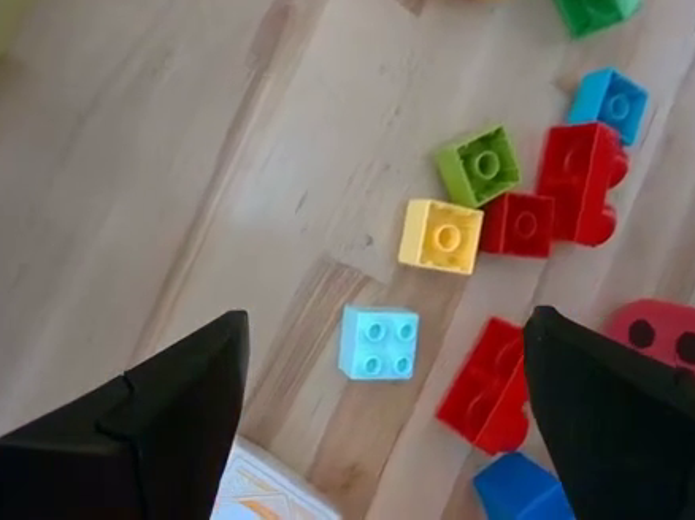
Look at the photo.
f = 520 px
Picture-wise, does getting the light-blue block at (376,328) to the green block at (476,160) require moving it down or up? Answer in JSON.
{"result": "up"}

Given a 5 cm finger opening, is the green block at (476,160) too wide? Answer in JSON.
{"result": false}

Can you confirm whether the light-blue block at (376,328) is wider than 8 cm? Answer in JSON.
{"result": false}

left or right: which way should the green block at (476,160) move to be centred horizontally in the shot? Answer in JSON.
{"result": "left"}

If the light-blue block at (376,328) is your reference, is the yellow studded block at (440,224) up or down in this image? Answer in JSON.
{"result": "up"}

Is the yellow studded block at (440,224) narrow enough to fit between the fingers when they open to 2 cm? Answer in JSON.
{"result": false}

